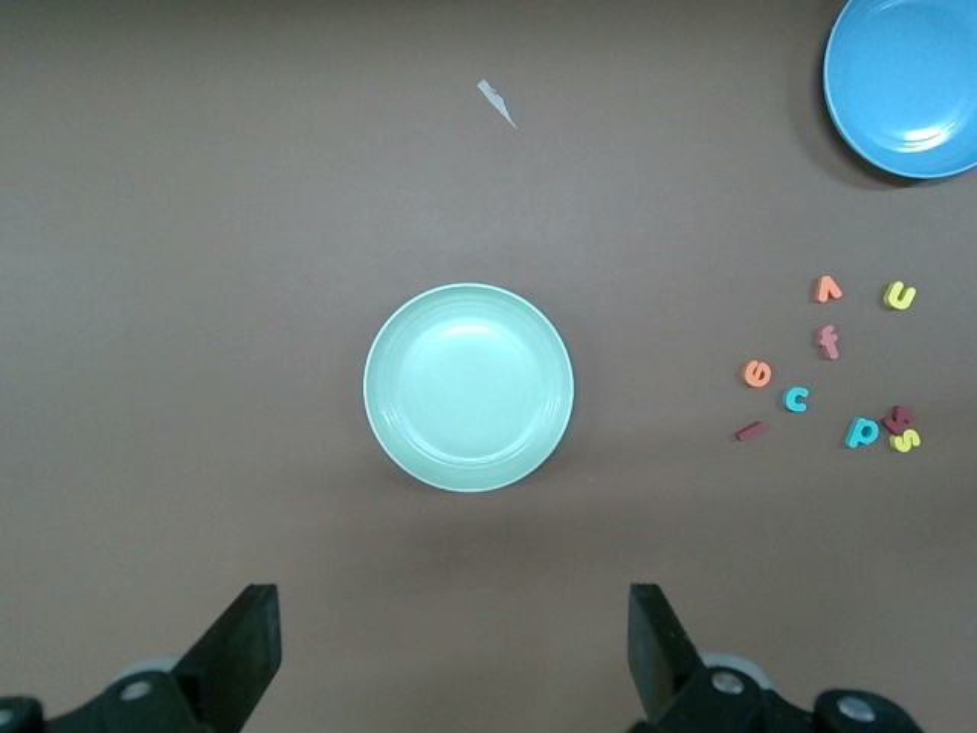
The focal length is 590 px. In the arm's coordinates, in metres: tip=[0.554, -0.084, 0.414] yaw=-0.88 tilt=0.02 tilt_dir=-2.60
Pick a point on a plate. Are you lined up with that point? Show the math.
Plate: pixel (469, 374)
Going straight down, the gripper lands at: (484, 391)
Gap right in the picture ≈ -0.014 m
Gap up in the picture ≈ 0.016 m
Picture right, in the arm's axes = (cos(yaw), sin(yaw)) = (cos(-0.88), sin(-0.88)) = (0.637, -0.771)
Picture up, in the arm's axes = (-sin(yaw), cos(yaw)) = (0.771, 0.637)
Move = gap right × picture right + gap up × picture up = -0.014 × (0.637, -0.771) + 0.016 × (0.771, 0.637) = (0.003, 0.021) m
Goal = tip + move = (0.554, -0.084) + (0.003, 0.021) = (0.557, -0.063) m
Distance to move = √(0.003² + 0.021²) = 0.021 m
Lined up (within 0.02 m)? 0.021 ≥ 0.02, so no
